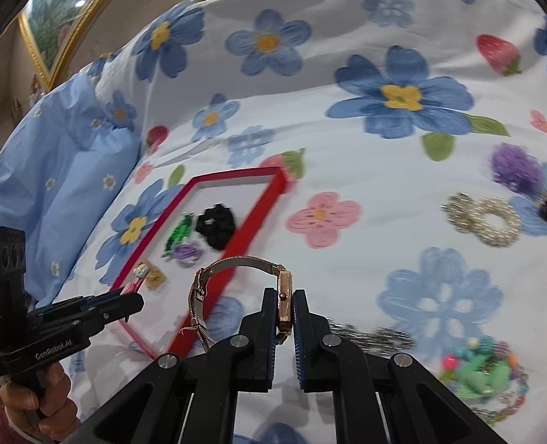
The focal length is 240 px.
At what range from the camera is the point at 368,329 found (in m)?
0.159

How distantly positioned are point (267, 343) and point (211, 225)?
249 mm

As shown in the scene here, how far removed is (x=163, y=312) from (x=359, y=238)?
0.828 feet

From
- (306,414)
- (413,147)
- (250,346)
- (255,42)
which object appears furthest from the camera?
(255,42)

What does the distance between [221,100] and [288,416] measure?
2.005 feet

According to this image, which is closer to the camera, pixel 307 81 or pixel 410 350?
pixel 410 350

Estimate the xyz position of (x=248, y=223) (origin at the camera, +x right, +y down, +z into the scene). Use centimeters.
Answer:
(-2.9, 0.2, 27.5)

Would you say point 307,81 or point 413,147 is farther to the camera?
point 307,81

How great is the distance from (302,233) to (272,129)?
0.870 feet

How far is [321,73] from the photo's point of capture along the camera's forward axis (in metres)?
0.409

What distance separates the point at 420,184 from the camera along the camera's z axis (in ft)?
0.743

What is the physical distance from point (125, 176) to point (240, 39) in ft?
1.756

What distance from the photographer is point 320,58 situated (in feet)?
1.282

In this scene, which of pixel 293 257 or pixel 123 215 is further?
pixel 123 215

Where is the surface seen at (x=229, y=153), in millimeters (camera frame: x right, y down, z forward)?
(-94, -145, 478)

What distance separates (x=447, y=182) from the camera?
21.2 cm

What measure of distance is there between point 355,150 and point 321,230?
0.144 metres

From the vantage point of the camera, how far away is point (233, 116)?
50.1 centimetres

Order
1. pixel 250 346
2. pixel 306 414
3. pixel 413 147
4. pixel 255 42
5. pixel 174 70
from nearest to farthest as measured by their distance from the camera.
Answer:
pixel 250 346
pixel 306 414
pixel 413 147
pixel 255 42
pixel 174 70

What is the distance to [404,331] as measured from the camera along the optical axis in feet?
0.475

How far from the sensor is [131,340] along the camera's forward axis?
249 millimetres

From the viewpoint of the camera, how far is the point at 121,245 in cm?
44.1

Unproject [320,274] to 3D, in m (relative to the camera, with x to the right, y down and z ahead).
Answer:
(0.044, 0.050, 0.214)
